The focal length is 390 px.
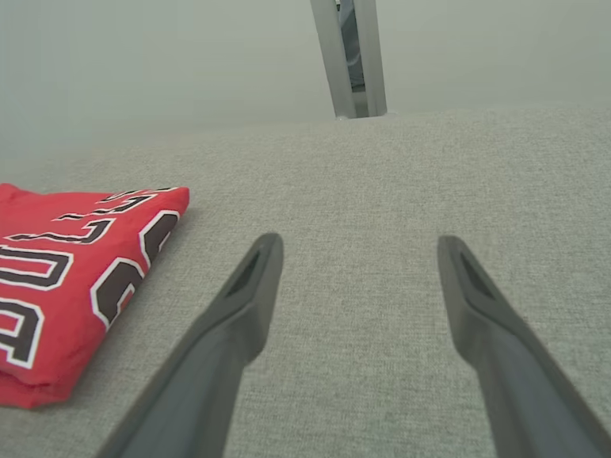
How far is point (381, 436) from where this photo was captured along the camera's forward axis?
153mm

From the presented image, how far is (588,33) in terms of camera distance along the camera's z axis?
50.8 cm

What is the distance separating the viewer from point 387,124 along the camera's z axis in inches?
14.24

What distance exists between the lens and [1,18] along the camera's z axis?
71.3 centimetres

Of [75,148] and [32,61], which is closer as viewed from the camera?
[75,148]

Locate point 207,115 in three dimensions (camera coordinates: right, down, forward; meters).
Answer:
(-0.184, -0.216, 0.756)

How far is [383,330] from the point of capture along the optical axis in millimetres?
185

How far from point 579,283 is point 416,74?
0.521m

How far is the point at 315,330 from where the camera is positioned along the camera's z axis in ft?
0.642

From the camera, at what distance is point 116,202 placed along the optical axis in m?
0.275

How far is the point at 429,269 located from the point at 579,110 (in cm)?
23.3

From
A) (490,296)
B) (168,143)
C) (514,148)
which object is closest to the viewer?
(490,296)

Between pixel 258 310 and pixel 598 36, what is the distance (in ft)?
2.214

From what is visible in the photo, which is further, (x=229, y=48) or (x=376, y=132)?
(x=229, y=48)

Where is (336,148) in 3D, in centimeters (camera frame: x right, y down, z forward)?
(2.8, -6.9, 33.5)

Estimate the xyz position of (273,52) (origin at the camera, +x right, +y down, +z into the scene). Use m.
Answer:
(-0.052, -0.294, 0.649)

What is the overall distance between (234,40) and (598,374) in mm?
667

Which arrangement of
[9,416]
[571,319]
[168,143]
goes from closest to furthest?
[571,319], [9,416], [168,143]

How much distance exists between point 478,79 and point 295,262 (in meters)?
0.525

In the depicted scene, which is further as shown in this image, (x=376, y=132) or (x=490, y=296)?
(x=376, y=132)

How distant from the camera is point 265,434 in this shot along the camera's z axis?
0.544ft

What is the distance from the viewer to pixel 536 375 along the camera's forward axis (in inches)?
2.54

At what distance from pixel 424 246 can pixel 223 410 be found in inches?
6.68
